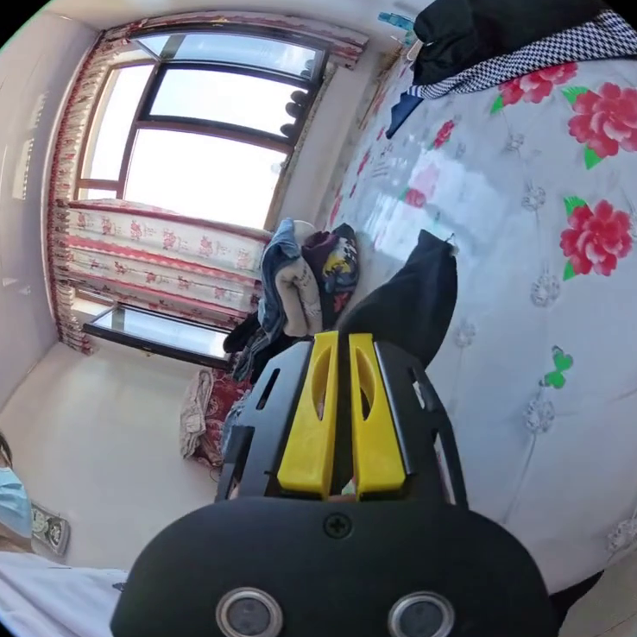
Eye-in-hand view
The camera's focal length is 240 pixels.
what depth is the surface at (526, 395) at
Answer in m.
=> 0.19 m, roughly.
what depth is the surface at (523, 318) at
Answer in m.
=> 0.22 m, roughly.
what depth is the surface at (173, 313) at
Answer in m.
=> 2.23 m, roughly.
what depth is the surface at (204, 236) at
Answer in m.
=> 1.97 m, roughly.
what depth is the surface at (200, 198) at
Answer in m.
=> 2.05 m, roughly.
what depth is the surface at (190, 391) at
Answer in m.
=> 1.89 m, roughly.
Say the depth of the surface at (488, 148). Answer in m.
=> 0.31 m from the camera.
